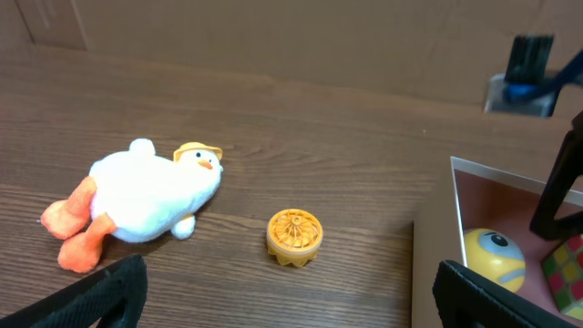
Q1. To make space for a caption beside the round yellow lattice toy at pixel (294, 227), away from the yellow-and-blue ball, should the image be padded on the left or right edge?
A1. Left.

Q2. A hand sweeping in sideways from the left side of the frame would come level with which one first, the white plush duck or the yellow-and-blue ball?
A2. The white plush duck.

Q3. If the round yellow lattice toy and the white plush duck traded places in a tray, with the round yellow lattice toy moving to where the white plush duck is, which way in the image would the round yellow lattice toy move, left or right?
A3. Left.

Q4. If the photo were read like a map with north at the top, which of the yellow-and-blue ball or the white plush duck would be further south?
A4. The yellow-and-blue ball.

Q5. Which has less clearance from the photo's top edge, the white plush duck or the yellow-and-blue ball?
A5. The white plush duck.

